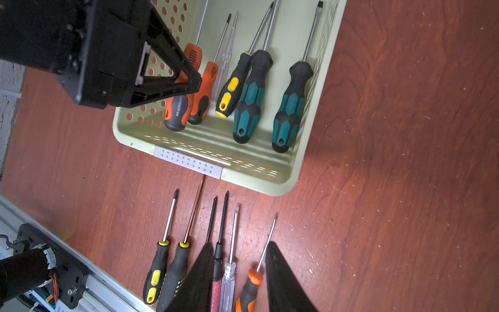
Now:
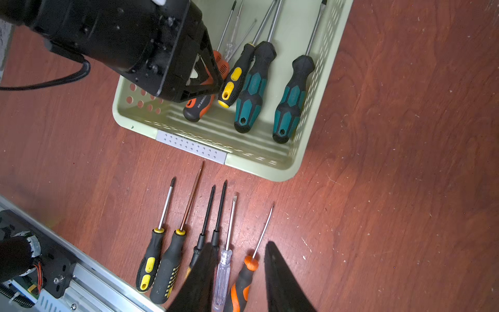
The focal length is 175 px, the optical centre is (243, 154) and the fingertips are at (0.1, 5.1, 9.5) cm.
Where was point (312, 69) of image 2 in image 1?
[310, 74]
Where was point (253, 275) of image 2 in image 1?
[258, 289]
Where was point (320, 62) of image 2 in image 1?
[317, 66]
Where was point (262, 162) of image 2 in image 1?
[259, 176]
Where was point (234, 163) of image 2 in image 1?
[230, 178]
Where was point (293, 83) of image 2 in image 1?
[291, 90]
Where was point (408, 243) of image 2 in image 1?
[424, 256]
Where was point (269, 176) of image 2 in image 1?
[267, 190]
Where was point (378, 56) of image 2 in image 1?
[380, 56]
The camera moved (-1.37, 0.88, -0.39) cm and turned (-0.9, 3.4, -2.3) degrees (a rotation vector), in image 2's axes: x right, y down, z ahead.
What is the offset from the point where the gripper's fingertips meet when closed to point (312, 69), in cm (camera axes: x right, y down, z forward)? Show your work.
Match in image 1: (310, 74)
Lens distortion: small
Corrected for the turn = (310, 74) rotated by (0.9, -3.4, 2.3) degrees = (302, 75)
Parallax in x = 302 − 312 = -10 px
Pixels from centre = 302 − 243 = 59 px
Depth = (focal length × move right − pixels from centre × move ahead) ÷ parallax = (175 × (-1.37) − 59 × (-0.39)) ÷ (-10) = (-239.75 − (-23.01)) ÷ (-10) = -216.74 ÷ (-10) = 21.7 cm
Right of the camera ≈ 8.6 cm
Down from the camera ≈ -9.9 cm
Offset = (right, down, depth) − fingertips = (8.6, -9.9, 21.7) − (0.1, 5.1, 9.5) = (8.5, -15.0, 12.2) cm
Between the fingers? no
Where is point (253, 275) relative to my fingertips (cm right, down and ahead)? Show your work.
Match in image 1: (258, 289)
Lens distortion: small, but non-square pixels can throw off triangulation
Estimated depth ≈ 23.8 cm
Right of the camera ≈ 1.3 cm
Down from the camera ≈ 15.3 cm
Offset = (right, down, depth) − fingertips = (1.3, 15.3, 23.8) − (0.1, 5.1, 9.5) = (1.2, 10.2, 14.3) cm
Between the fingers? no
